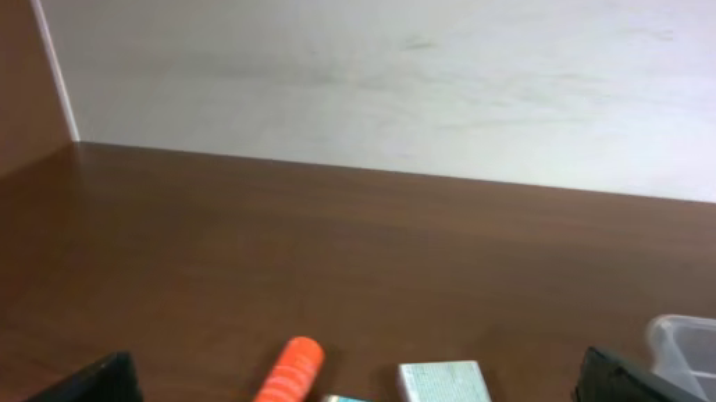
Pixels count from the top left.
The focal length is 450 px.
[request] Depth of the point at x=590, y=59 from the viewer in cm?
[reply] 53 cm
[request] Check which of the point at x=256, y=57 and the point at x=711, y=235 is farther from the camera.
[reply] the point at x=256, y=57
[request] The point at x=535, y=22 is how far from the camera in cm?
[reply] 52 cm
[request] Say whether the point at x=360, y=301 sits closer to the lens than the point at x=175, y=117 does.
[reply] yep
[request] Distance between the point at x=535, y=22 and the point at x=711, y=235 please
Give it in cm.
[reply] 31 cm
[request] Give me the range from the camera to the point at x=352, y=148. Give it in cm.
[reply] 63 cm
